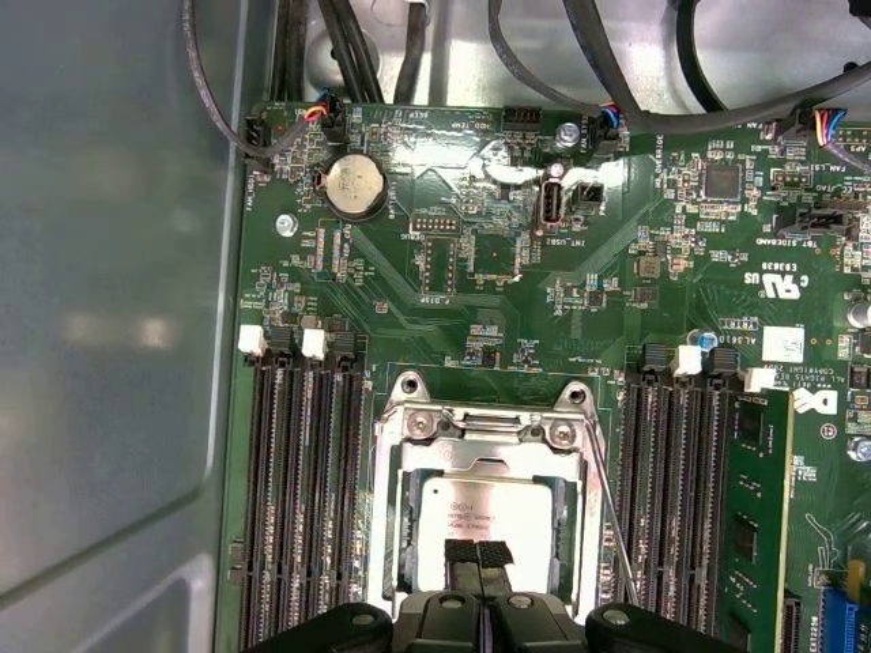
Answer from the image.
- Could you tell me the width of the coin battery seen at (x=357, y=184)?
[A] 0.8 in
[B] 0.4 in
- [A] 0.8 in
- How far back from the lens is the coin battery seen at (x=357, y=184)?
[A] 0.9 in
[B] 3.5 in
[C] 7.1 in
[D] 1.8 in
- [C] 7.1 in
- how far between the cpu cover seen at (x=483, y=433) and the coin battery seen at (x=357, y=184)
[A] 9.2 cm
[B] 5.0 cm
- [A] 9.2 cm
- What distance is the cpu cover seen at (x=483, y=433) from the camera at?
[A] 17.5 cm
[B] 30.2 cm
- [A] 17.5 cm
